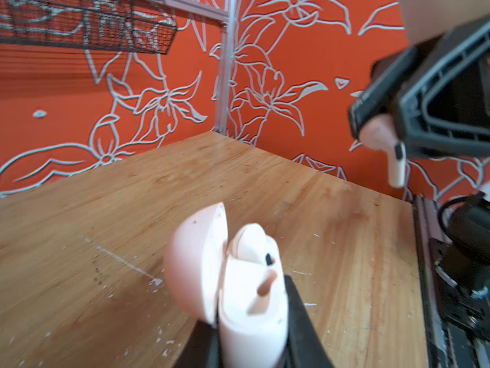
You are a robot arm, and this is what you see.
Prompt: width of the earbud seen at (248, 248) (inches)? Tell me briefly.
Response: My estimate is 0.5 inches.

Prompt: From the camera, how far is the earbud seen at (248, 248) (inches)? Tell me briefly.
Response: I'd say 3.2 inches.

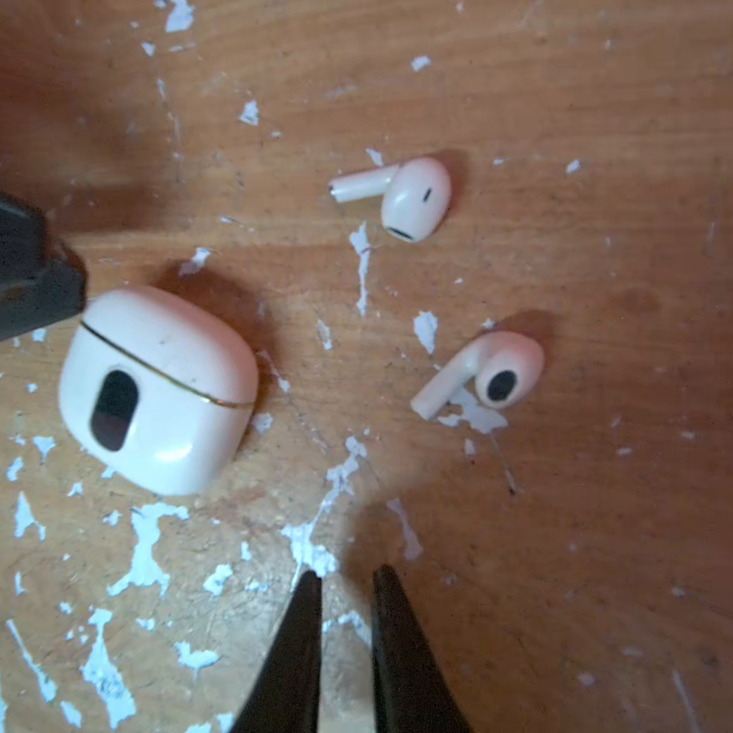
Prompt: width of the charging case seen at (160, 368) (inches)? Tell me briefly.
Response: My estimate is 2.0 inches.

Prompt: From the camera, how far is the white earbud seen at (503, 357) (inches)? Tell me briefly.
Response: I'd say 3.3 inches.

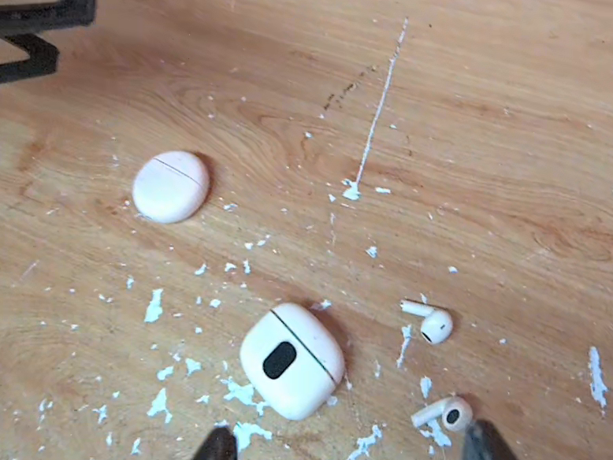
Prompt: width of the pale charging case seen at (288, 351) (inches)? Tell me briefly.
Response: My estimate is 2.1 inches.

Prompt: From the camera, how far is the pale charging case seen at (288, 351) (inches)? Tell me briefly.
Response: I'd say 11.0 inches.

